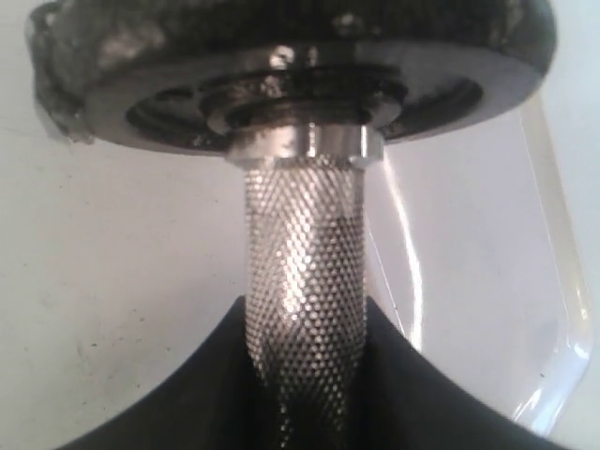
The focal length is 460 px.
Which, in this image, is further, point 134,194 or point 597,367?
point 597,367

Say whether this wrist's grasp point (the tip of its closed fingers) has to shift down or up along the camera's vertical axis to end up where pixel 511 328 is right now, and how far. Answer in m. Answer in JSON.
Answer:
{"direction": "down", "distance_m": 0.047}

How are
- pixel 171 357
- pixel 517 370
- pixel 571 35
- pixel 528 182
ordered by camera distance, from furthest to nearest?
pixel 571 35, pixel 528 182, pixel 517 370, pixel 171 357

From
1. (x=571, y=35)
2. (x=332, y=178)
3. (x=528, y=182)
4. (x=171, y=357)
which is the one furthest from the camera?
(x=571, y=35)

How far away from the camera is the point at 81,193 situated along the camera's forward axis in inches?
5.39

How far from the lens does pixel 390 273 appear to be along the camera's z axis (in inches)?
8.79

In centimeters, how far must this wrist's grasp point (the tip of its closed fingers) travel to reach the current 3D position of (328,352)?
4.1

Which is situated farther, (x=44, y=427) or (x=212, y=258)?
(x=212, y=258)

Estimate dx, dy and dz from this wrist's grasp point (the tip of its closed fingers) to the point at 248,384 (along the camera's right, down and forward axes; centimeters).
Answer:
(-1.1, 0.2, -3.2)

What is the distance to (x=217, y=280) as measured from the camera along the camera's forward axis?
0.16 metres

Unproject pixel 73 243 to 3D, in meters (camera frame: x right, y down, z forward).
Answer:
(-0.064, 0.011, 0.133)

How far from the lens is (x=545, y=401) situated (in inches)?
11.95

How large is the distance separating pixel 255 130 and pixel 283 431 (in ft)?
0.17

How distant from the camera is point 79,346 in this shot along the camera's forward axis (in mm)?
127

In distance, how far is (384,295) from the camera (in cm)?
21.7

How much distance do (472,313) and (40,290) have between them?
22.4cm

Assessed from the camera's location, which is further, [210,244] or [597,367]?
[597,367]

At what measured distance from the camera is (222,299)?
0.16 m

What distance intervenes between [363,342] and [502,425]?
1.16 inches

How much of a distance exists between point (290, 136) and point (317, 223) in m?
0.01

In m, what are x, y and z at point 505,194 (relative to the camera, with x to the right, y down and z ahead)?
(0.142, -0.007, 0.317)

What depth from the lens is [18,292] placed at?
0.402ft

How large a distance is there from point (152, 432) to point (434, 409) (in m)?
0.04

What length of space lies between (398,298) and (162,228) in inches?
4.90

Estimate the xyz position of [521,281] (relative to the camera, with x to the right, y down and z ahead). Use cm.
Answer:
(15.0, 5.2, 31.3)

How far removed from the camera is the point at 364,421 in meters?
0.09

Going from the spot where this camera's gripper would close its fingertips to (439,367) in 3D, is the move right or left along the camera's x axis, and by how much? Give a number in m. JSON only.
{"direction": "right", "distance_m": 0.070}
